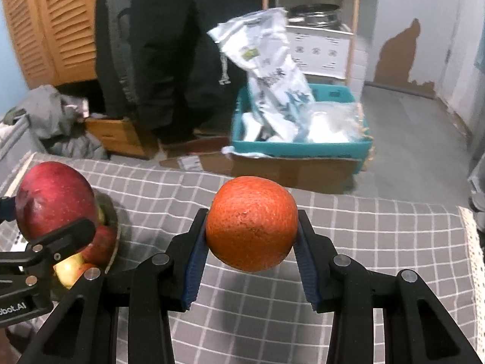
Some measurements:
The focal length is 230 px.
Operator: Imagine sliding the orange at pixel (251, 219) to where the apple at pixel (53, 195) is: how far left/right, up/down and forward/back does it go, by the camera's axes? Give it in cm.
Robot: Left: 12.5 cm, up: 0.0 cm, forward: 1.7 cm
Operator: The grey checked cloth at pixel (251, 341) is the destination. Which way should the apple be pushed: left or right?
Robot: Right
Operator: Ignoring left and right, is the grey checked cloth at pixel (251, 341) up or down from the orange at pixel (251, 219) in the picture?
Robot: Down
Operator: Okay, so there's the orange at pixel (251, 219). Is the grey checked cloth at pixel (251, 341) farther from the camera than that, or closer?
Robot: Farther
